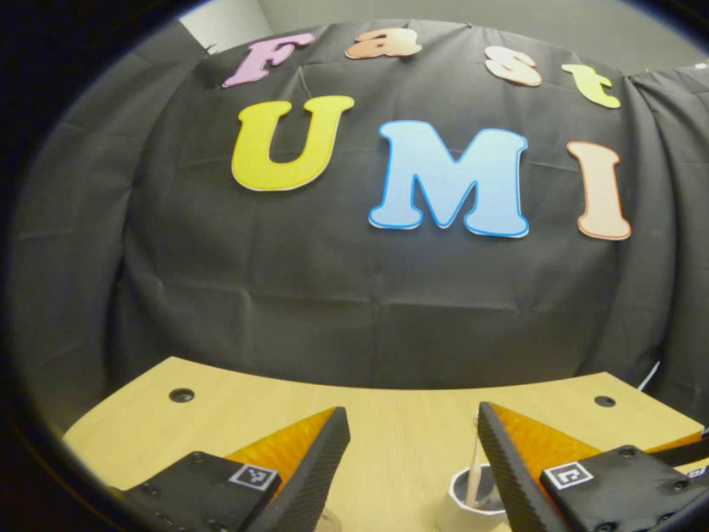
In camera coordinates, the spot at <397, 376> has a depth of 653 millimetres.
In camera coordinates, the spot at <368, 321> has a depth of 666 millimetres.
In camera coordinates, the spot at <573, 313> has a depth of 569 millimetres.
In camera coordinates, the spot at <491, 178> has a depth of 618 millimetres.
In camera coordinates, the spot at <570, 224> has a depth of 568 millimetres.
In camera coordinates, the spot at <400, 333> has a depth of 651 millimetres.
